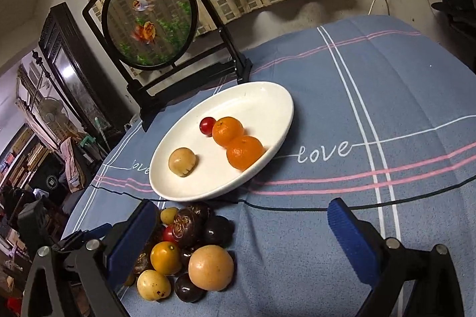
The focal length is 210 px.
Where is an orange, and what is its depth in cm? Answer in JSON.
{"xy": [245, 150], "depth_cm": 23.5}
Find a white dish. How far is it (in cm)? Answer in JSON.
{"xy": [263, 107], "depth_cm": 34.0}
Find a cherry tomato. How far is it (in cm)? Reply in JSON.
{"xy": [205, 125], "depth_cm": 34.6}
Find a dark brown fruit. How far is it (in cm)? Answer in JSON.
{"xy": [187, 292], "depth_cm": 15.2}
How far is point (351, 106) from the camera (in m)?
0.242
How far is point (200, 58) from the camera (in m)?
0.484
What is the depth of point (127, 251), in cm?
6.9
